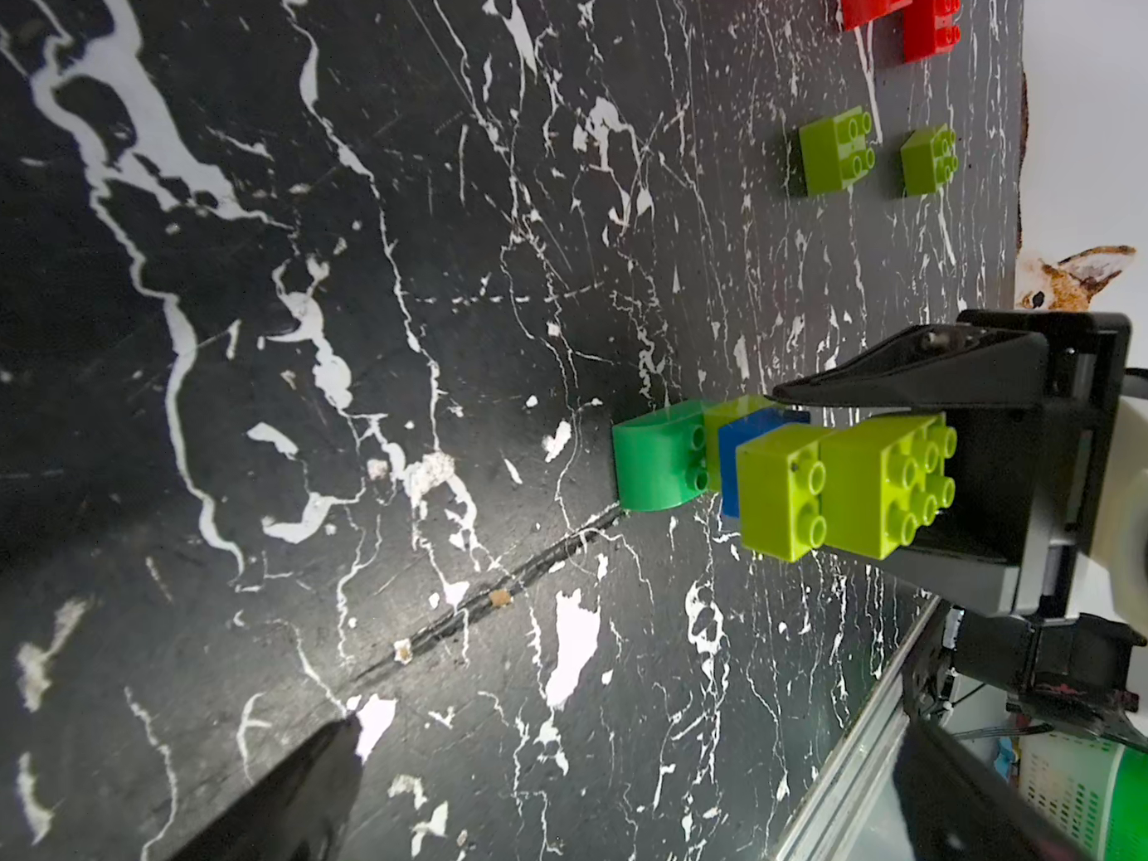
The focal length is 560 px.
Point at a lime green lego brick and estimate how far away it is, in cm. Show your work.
Location: (781, 474)
Endpoints: (739, 492), (820, 492)
Apparent size = 820 - 739 = 81 px
Physical size ≈ 2.4 cm
Distance from the camera = focal length × physical size / apparent size = 560 × 2.4 / 81 = 16.6 cm
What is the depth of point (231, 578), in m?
0.13
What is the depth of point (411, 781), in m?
0.17
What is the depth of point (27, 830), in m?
0.11
